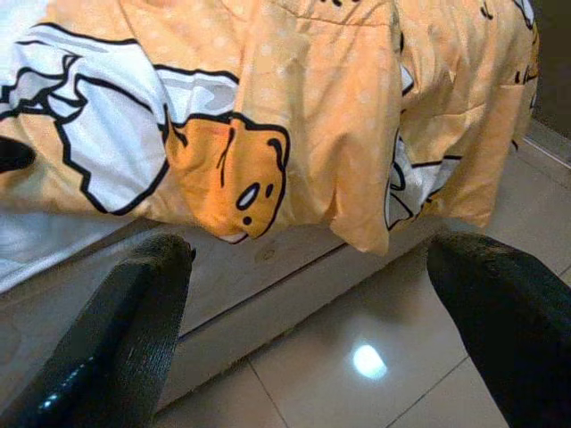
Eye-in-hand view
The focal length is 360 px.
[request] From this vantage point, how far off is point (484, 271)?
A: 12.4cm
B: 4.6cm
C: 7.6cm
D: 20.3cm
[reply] C
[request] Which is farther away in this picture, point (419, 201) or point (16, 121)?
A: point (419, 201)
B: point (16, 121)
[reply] A
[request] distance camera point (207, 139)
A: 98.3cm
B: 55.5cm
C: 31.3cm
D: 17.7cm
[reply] C
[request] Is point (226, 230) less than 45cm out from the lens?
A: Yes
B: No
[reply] A
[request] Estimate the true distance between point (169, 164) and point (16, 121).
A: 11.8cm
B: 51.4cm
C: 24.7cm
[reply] A
